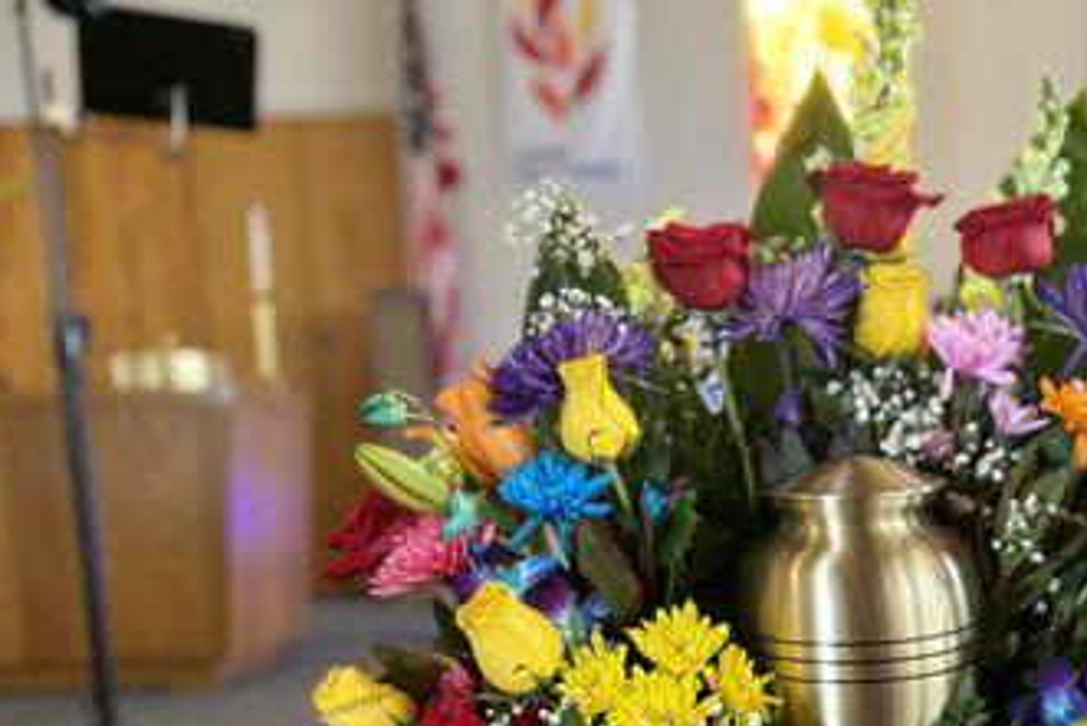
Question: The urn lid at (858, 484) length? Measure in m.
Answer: around 0.12 m

